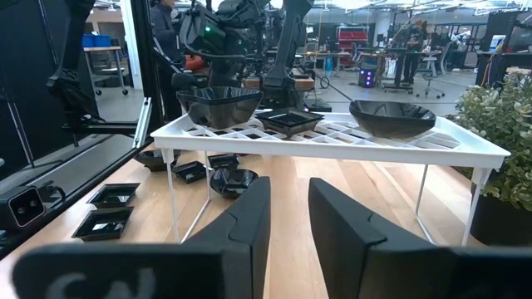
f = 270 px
Input: Would you say the end effector should go up or down, in its camera view, to point directly at the square black plate @ (113, 196)?
A: down
B: up
Output: A
Input: How far forward until the jaws are level with the white tray @ (447, 145)?
A: 34 cm
B: 16 cm
C: 7 cm
D: 71 cm
Output: B
Input: Relative to the hand, does the square black plate @ (113, 196) fall on the left or right?
A: left
B: right
Output: A
Input: I want to know how far the square black plate @ (113, 196) is from the camera.
A: 44 cm
B: 10 cm
C: 91 cm
D: 22 cm
Output: A
Input: What's the lateral misalignment of the white tray @ (447, 145) relative to the jaws?
A: left by 17 cm
B: right by 17 cm
Output: B
Input: From the tips of the fingers, how far forward along the approach axis is the square black dish @ (288, 120)?
A: 45 cm
B: 21 cm
Output: B
